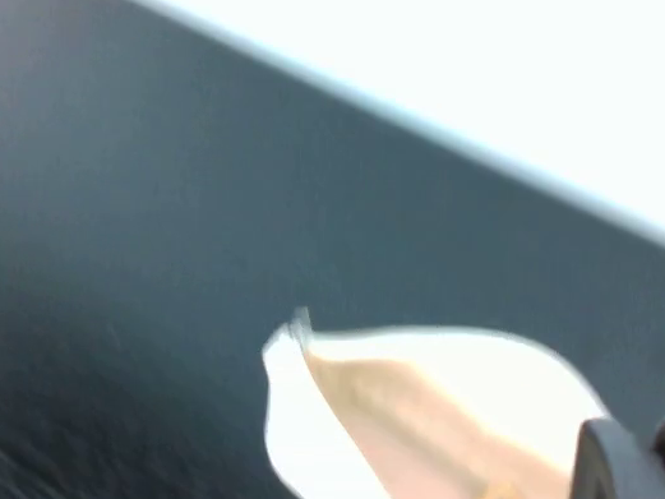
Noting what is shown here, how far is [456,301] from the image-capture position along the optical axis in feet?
1.309

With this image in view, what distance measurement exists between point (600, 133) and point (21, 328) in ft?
1.090

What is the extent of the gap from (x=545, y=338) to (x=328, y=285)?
114 millimetres

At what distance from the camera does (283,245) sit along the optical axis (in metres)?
0.408

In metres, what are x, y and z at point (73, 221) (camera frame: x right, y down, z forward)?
(-0.138, -0.015, 0.409)

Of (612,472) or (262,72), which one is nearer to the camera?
(612,472)

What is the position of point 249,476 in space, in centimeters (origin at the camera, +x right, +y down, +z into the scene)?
(-3.9, 10.7, 36.1)

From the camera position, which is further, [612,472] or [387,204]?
[387,204]

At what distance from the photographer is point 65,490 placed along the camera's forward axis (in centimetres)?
35.4

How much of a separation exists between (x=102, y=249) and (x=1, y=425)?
9.9 centimetres

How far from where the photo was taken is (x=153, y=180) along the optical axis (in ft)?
1.382

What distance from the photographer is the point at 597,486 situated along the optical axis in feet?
0.322

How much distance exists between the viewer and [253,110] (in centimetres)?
44.9

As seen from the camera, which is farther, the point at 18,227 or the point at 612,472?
the point at 18,227

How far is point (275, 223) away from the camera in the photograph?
41.3 cm

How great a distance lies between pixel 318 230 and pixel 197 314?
0.079 metres

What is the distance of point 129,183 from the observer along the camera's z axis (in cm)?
42.0
